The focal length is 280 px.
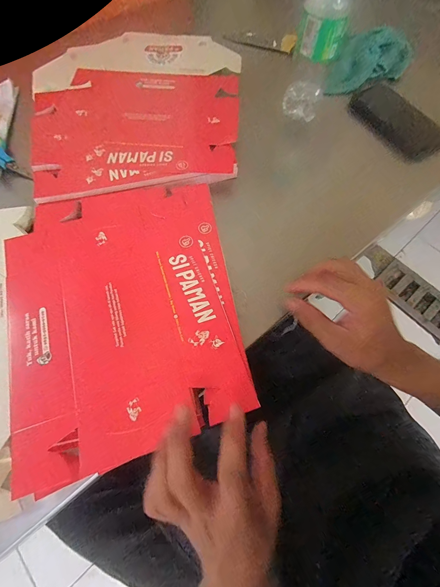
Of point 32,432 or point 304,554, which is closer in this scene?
point 32,432

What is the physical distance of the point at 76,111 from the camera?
429 millimetres

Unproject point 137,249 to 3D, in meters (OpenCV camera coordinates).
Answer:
(-0.102, -0.055, 0.341)

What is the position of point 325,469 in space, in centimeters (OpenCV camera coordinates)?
(14.4, 24.1, 37.7)

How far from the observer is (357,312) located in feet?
0.865

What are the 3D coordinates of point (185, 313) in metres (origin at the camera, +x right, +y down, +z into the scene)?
(-0.039, 0.022, 0.304)

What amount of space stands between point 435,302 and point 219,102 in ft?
4.310

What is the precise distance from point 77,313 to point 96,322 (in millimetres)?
25

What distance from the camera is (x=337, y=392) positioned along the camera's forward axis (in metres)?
0.418

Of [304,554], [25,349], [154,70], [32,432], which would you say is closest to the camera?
[32,432]

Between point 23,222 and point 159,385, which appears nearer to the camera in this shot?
point 159,385

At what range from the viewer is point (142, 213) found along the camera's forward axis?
36.4cm

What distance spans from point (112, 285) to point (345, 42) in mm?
586

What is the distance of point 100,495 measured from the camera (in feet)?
1.199

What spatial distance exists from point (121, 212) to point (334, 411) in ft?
1.356

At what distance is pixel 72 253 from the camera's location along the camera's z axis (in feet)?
1.098

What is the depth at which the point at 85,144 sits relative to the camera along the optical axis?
40.5 centimetres

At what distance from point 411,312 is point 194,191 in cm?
122.8

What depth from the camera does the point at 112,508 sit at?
370mm

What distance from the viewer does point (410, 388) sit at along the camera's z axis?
28.9cm

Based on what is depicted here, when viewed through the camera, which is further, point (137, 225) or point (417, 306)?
point (417, 306)

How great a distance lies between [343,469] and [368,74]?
667mm

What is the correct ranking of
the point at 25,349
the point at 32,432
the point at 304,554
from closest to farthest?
the point at 32,432 → the point at 25,349 → the point at 304,554
